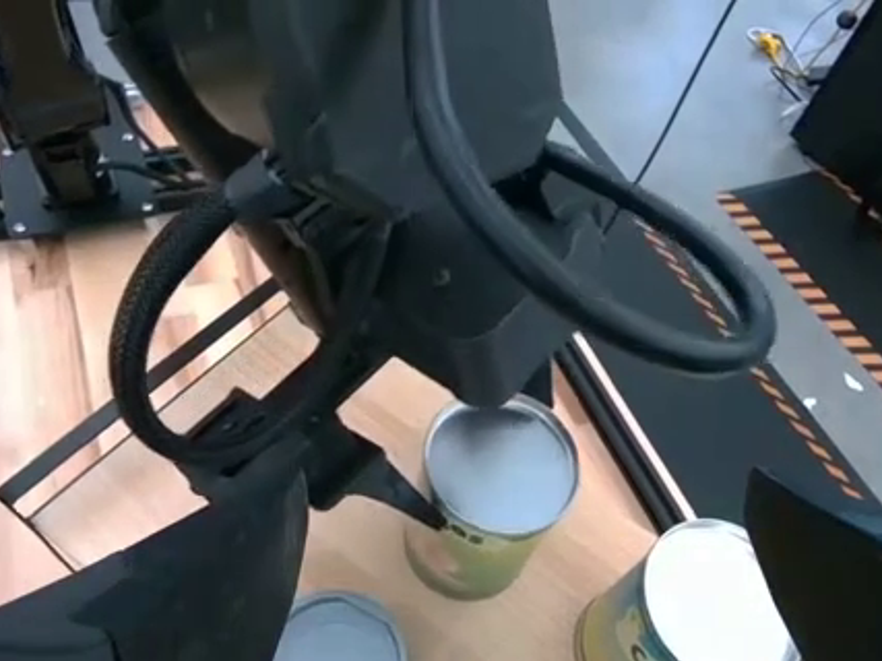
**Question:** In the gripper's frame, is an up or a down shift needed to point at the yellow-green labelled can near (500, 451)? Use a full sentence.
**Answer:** In the gripper's frame, the vertical direction toward the yellow-green labelled can near (500, 451) is down.

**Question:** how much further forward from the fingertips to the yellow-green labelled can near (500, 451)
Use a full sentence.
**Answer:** The along-axis distance from the fingertips to the yellow-green labelled can near (500, 451) works out to 153 mm.

